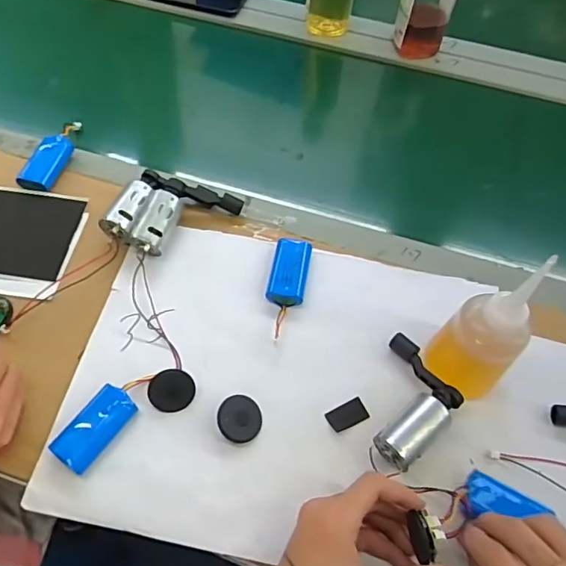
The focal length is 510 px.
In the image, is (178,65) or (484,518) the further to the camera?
(178,65)

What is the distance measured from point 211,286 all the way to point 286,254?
8.0 cm

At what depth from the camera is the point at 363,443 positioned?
1.376 ft

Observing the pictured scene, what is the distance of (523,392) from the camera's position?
0.534 metres

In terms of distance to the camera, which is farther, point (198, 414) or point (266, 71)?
point (266, 71)

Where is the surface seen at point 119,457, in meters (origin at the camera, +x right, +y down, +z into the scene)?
(-0.133, 0.142, 0.414)

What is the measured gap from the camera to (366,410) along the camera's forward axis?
1.444ft

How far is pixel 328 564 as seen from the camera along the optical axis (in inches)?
12.78

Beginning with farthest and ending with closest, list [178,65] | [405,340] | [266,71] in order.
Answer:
[178,65] → [266,71] → [405,340]

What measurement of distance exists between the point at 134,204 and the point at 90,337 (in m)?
0.138

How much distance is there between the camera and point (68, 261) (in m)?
0.506

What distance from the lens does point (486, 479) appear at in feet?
1.305

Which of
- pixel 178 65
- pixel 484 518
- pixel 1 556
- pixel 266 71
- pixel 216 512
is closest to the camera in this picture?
pixel 484 518

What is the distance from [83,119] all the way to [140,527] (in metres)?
0.925

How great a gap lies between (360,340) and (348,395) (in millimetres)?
57

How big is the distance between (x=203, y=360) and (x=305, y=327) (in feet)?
0.321

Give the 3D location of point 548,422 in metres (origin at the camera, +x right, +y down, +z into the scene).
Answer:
(0.228, 0.120, 0.439)

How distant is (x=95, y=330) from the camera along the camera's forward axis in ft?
1.536

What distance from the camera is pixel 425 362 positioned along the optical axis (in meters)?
0.455

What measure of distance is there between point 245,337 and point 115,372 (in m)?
0.118

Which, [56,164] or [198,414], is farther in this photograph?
[56,164]

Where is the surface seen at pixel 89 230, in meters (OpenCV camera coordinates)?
(-0.200, -0.054, 0.525)

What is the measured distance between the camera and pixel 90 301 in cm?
48.2
